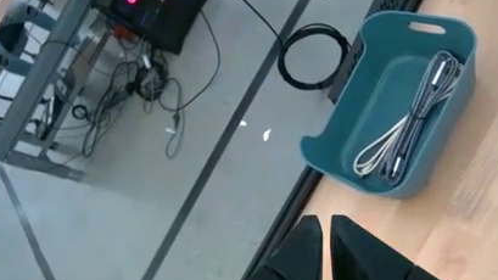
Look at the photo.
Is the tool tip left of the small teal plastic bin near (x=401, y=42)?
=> yes
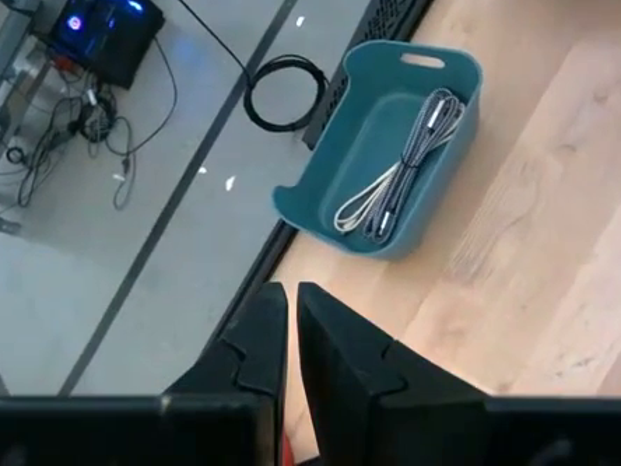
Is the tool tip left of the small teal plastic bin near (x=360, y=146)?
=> yes
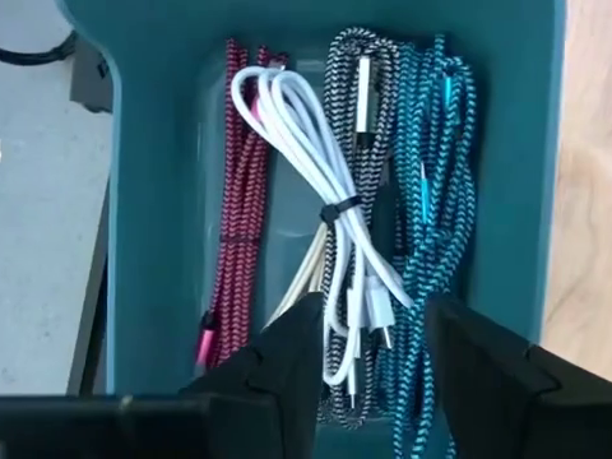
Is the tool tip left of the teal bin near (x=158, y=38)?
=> no
